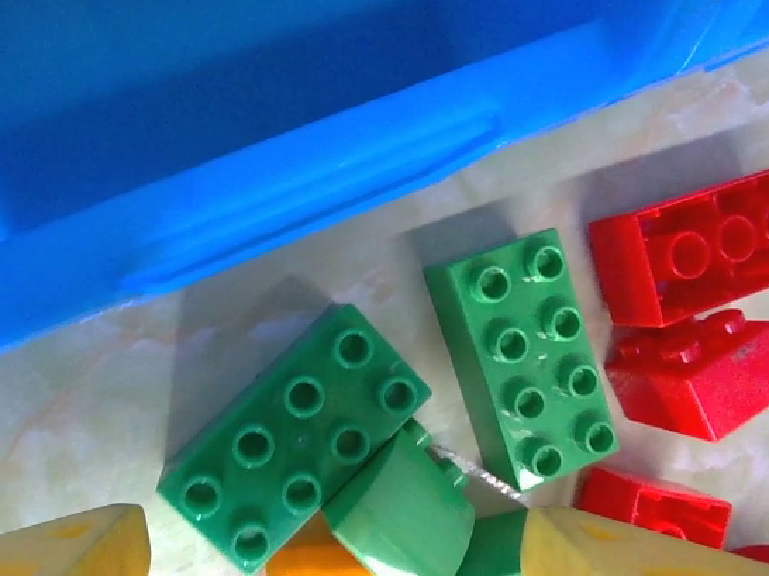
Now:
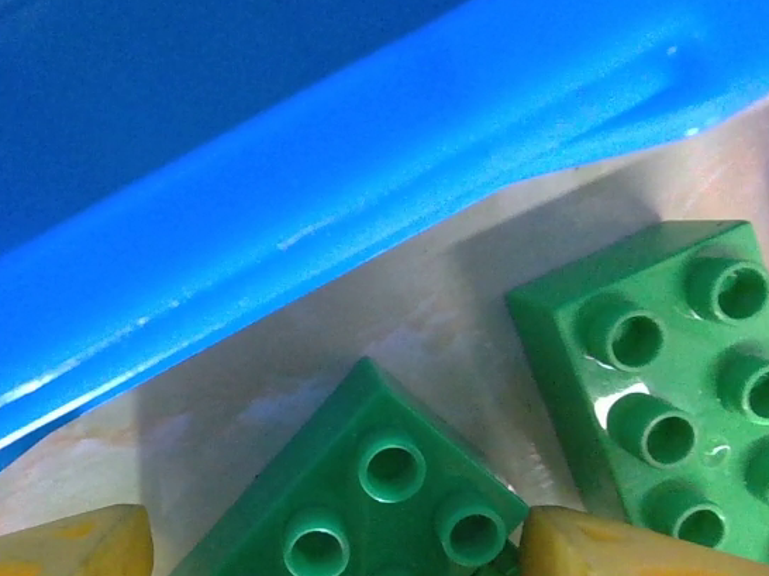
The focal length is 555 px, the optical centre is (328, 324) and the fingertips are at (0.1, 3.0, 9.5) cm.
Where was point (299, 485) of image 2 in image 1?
[293, 362]
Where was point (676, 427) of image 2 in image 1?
[516, 337]
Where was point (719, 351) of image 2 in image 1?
[540, 299]
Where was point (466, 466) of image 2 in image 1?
[397, 359]
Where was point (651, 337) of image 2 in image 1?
[503, 285]
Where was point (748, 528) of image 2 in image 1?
[558, 409]
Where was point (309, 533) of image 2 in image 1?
[300, 383]
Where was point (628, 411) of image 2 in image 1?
[490, 329]
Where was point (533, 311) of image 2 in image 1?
[437, 273]
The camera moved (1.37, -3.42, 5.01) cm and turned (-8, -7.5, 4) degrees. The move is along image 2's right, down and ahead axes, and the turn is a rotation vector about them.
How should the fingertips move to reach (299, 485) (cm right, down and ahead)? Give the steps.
Match in image 1: (293, 362)
Lens distortion: small
Without the rotation = (293, 362) rotated by (8, 7.5, -4) degrees = (366, 284)
Parallax in y = 284 − 485 = -201 px
Pixels from centre = 284 − 324 = -40 px
Depth = (focal length × move down − pixels from centre × move ahead) ÷ parallax = (555 × (-3.42) − (-40) × 5.01) ÷ (-201) = (-1898.1 − (-200.4)) ÷ (-201) = -1697.7 ÷ (-201) = 8.4 cm
Right of the camera = (x − centre x) × depth ÷ focal length = (299 − 328) × 8.4 ÷ 555 = -0.4 cm
Down from the camera = (y − centre y) × depth ÷ focal length = (485 − 324) × 8.4 ÷ 555 = 2.4 cm
Offset = (right, down, depth) − fingertips = (-0.4, 2.4, 8.4) − (0.1, 3.0, 9.5) = (-0.5, -0.6, -1.1) cm
Between the fingers? yes
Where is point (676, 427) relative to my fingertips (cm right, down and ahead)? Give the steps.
Match in image 1: (516, 337)
Lens distortion: small
Without the rotation = (516, 337) rotated by (8, 7.5, -4) degrees = (601, 241)
Parallax in y = 241 − 427 = -186 px
Pixels from centre = 241 − 324 = -83 px
Depth = (focal length × move down − pixels from centre × move ahead) ÷ parallax = (555 × (-3.42) − (-83) × 5.01) ÷ (-186) = (-1898.1 − (-415.83)) ÷ (-186) = -1482.27 ÷ (-186) = 8.0 cm
Right of the camera = (x − centre x) × depth ÷ focal length = (676 − 328) × 8.0 ÷ 555 = 5.0 cm
Down from the camera = (y − centre y) × depth ÷ focal length = (427 − 324) × 8.0 ÷ 555 = 1.5 cm
Offset = (right, down, depth) − fingertips = (5.0, 1.5, 8.0) − (0.1, 3.0, 9.5) = (4.9, -1.5, -1.5) cm
Between the fingers? no
